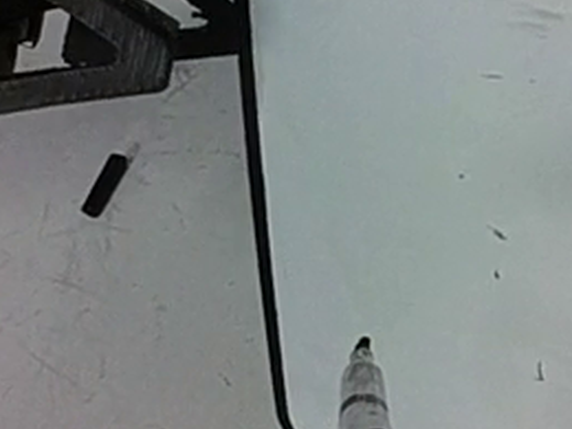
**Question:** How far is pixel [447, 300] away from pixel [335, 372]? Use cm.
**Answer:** about 6.5 centimeters

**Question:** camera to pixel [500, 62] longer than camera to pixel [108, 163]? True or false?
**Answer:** false

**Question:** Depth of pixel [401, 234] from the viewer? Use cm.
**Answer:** about 23.4 centimeters

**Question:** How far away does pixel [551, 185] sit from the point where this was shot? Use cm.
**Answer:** about 19.5 centimeters

